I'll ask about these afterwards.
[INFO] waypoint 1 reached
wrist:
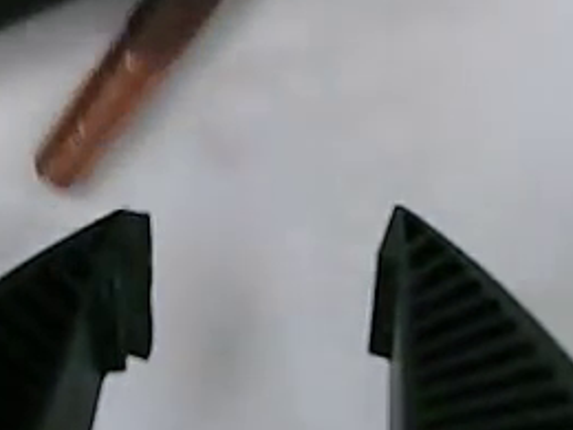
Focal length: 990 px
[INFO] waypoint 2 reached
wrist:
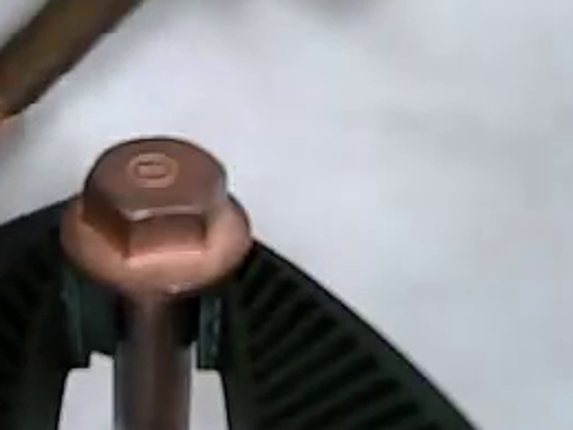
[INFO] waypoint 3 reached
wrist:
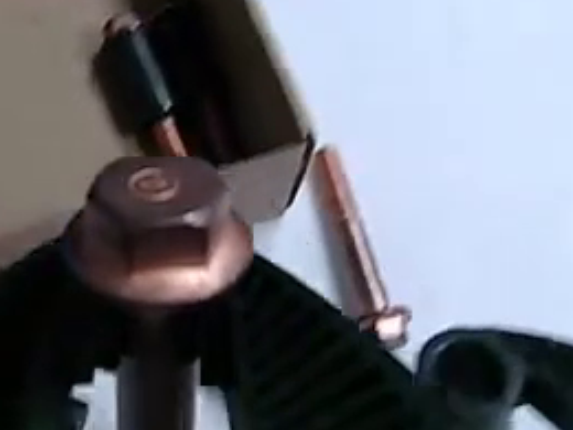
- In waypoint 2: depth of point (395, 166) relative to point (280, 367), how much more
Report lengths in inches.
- 2.2 inches
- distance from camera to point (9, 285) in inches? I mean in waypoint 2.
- 4.4 inches
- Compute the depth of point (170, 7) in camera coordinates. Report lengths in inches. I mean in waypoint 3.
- 14.3 inches
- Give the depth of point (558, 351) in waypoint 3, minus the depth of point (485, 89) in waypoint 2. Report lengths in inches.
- 1.3 inches
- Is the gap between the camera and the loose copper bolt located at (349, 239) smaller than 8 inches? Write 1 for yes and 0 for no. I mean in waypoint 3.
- 0
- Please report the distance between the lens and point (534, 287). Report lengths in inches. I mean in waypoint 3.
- 14.1 inches
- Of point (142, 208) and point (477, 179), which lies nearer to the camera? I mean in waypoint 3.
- point (142, 208)
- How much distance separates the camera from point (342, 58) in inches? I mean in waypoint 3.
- 15.3 inches
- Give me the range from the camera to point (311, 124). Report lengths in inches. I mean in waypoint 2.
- 6.2 inches
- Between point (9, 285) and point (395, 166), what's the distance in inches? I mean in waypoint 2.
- 2.8 inches
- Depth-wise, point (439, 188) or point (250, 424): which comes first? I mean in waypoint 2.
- point (250, 424)
